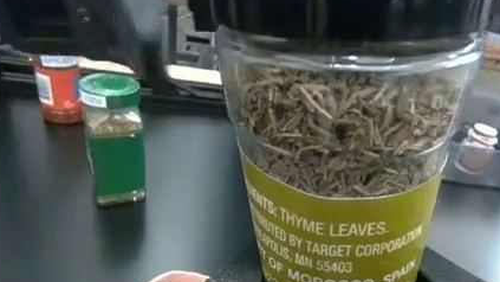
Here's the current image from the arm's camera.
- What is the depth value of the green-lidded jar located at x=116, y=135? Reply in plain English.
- It's about 313 mm away.
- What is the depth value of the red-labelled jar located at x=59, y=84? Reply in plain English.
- It's about 420 mm away.
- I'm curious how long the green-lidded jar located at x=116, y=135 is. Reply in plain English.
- 113 mm end to end.
